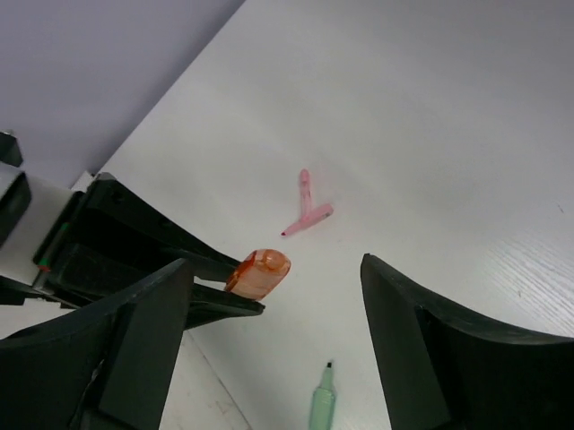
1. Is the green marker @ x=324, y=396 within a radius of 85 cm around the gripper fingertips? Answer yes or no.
yes
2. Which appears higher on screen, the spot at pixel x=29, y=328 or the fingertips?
the fingertips
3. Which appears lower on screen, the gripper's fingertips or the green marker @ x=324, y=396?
the green marker @ x=324, y=396
